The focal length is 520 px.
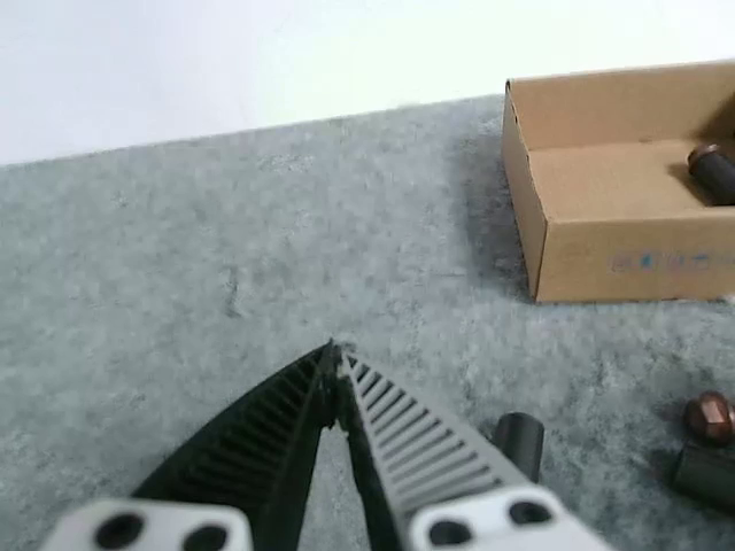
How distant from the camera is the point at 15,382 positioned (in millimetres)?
268

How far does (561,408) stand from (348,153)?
0.25 m

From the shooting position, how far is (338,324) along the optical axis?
0.877 ft

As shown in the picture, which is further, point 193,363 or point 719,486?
point 193,363

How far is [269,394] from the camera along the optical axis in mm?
111

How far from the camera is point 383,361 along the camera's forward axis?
0.804ft

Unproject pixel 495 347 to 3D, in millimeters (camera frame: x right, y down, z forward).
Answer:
(59, 33, 242)

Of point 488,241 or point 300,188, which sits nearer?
point 488,241

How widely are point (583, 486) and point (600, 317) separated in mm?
86

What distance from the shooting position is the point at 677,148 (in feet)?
1.10

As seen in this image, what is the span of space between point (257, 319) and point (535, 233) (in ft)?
0.49

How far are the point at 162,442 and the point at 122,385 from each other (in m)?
0.05

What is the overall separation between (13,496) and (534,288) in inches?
9.88

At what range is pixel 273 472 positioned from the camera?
89 millimetres

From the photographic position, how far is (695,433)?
194mm

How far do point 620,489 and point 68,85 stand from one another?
18.24 inches

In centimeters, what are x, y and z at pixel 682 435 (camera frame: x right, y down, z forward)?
(12.1, 6.1, 19.9)

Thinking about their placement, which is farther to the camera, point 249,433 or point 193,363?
point 193,363

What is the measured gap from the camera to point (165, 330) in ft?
0.92

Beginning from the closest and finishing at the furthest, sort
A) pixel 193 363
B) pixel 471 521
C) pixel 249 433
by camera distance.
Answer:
1. pixel 471 521
2. pixel 249 433
3. pixel 193 363

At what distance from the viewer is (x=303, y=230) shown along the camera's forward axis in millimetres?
332

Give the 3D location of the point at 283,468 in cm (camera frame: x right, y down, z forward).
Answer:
(-1.4, 3.3, 8.8)

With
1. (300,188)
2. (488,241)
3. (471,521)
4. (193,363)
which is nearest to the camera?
(471,521)
